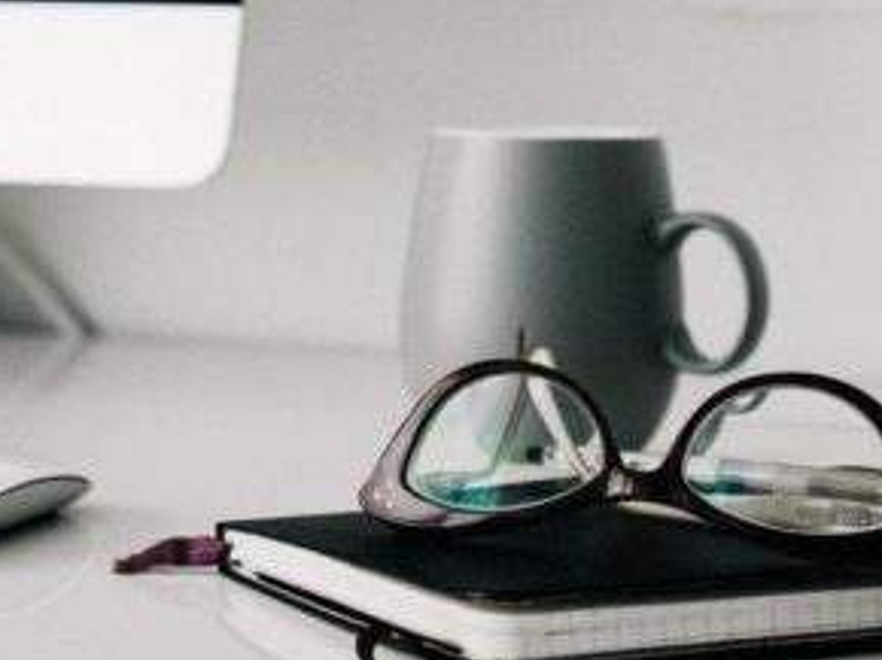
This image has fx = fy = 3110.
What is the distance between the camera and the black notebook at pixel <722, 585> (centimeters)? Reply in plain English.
The z-distance from the camera to the black notebook at pixel <722, 585> is 72 centimeters.

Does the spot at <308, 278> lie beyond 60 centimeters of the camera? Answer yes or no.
Yes

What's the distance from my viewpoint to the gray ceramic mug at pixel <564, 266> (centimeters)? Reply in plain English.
Seen from the camera, the gray ceramic mug at pixel <564, 266> lies at a depth of 95 centimeters.

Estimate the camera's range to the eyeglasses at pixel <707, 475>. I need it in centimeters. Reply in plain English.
Along the camera's viewing axis, the eyeglasses at pixel <707, 475> is 77 centimeters out.

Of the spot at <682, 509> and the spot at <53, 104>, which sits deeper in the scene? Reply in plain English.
When the spot at <682, 509> and the spot at <53, 104> are compared by camera distance, the farther is the spot at <53, 104>.

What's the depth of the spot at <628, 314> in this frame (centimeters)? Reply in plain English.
Along the camera's viewing axis, the spot at <628, 314> is 96 centimeters out.

